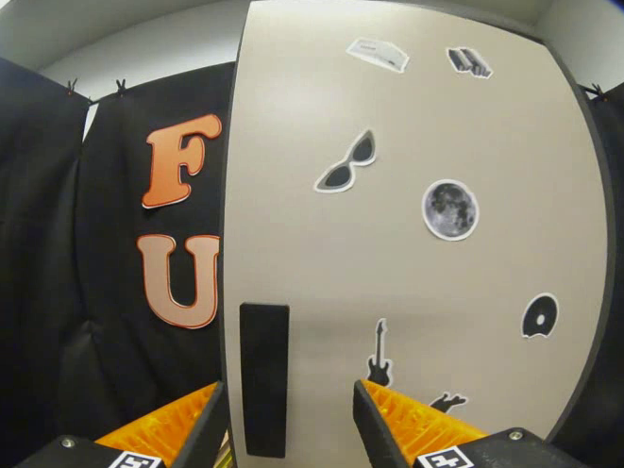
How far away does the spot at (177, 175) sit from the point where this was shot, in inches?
30.5

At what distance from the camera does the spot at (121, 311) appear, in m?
0.749

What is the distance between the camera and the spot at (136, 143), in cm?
84.6

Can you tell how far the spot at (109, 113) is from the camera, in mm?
916

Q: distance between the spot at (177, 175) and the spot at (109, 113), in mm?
554

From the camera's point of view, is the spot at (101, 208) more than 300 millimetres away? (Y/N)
Y

